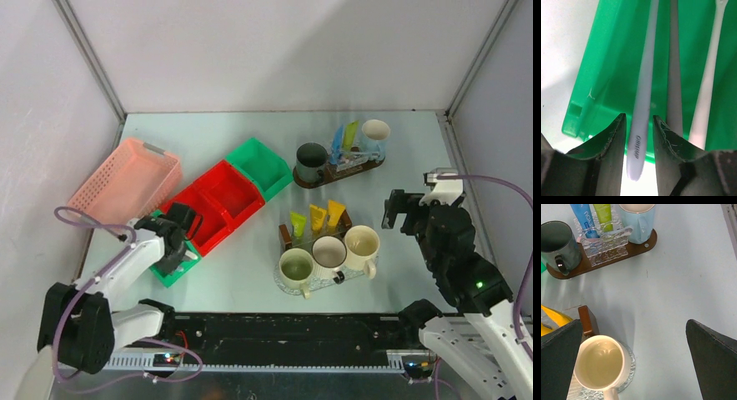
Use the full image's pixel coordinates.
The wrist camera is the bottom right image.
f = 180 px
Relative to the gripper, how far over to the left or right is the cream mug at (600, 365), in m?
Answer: left: 0.066 metres
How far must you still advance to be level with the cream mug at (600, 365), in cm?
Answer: about 4.4 centimetres
